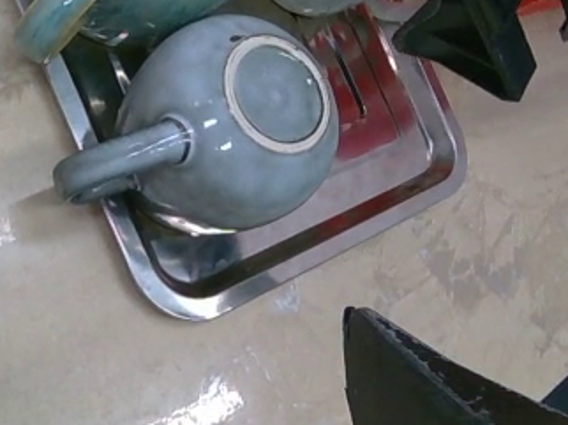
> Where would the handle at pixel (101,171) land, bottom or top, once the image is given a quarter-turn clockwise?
Top
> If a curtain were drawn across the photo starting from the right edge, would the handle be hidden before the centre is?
No
